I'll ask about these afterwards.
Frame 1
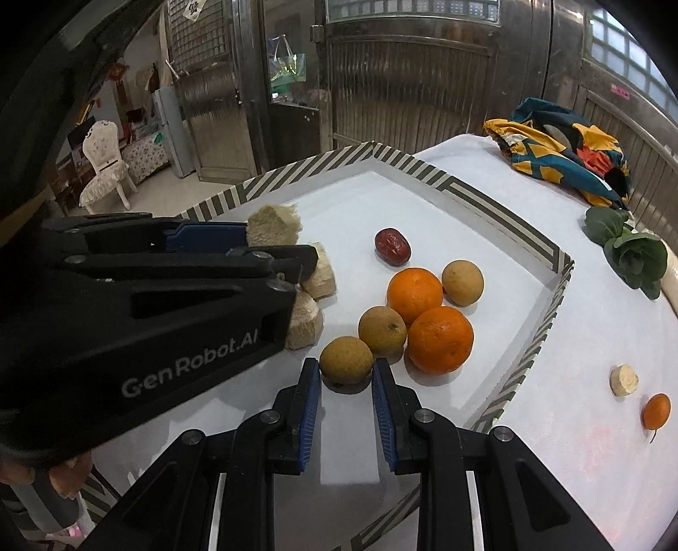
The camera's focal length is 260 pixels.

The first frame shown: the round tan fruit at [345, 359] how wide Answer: Roughly 2.5 cm.
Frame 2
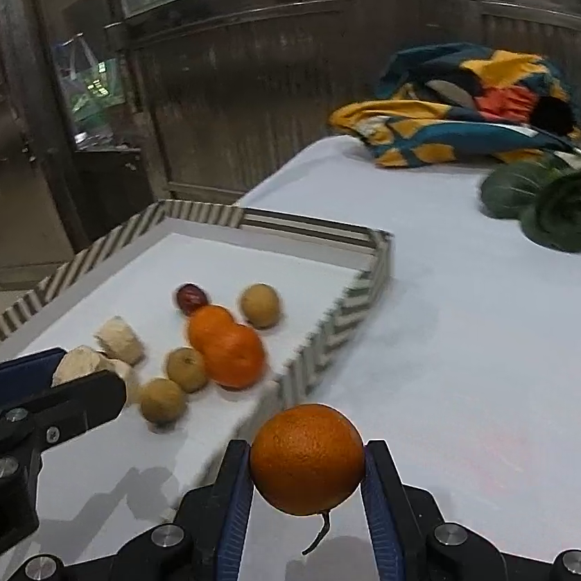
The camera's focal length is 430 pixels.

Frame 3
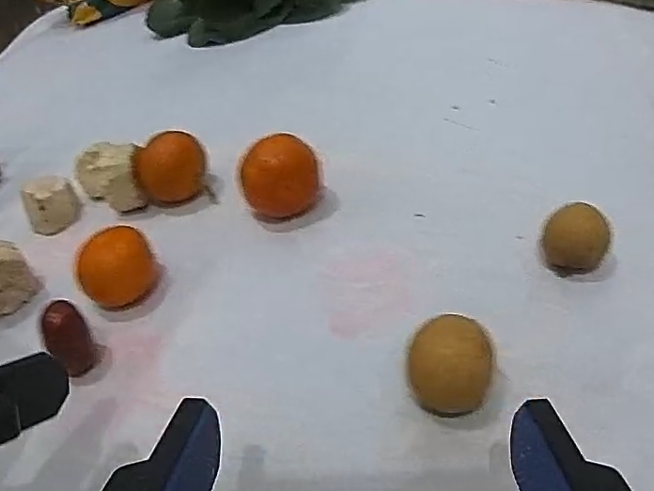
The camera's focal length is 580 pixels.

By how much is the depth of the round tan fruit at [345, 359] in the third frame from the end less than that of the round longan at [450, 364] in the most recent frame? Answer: 3.7 cm.
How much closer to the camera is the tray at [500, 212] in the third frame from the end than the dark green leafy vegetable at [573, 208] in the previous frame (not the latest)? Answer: 14.2 cm.
